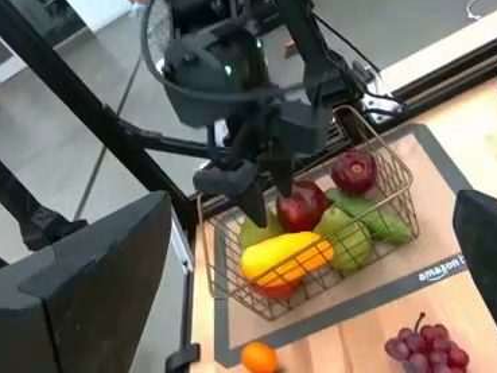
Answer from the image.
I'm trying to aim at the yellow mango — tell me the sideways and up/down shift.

left: 1.9 cm and down: 27.2 cm

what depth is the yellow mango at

about 53.1 cm

